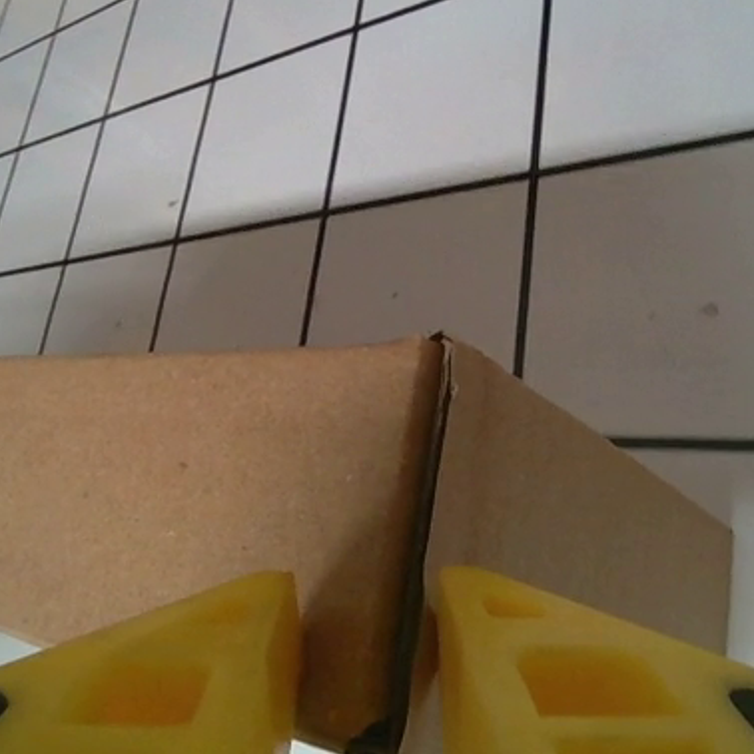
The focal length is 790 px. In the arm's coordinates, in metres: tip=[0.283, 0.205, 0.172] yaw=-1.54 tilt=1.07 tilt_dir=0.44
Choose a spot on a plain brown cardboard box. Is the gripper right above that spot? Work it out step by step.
Plain brown cardboard box: pixel (52, 499)
Spot straight below the gripper: (364, 610)
Gap right in the image ≈ -0.059 m
Gap up in the image ≈ 0.022 m
Image right, in the arm's axes = (cos(yaw), sin(yaw)) = (cos(-1.54), sin(-1.54)) = (0.031, -1.000)
Image up, in the arm's axes = (-sin(yaw), cos(yaw)) = (1.000, 0.031)
Move = gap right × image right + gap up × image up = -0.059 × (0.031, -1.000) + 0.022 × (1.000, 0.031) = (0.020, 0.060) m
New position = tip + move = (0.283, 0.205) + (0.020, 0.060) = (0.303, 0.265) m
Distance to move = √(0.020² + 0.060²) = 0.063 m
Lined up (within 0.02 m)? 0.063 ≥ 0.02, so no
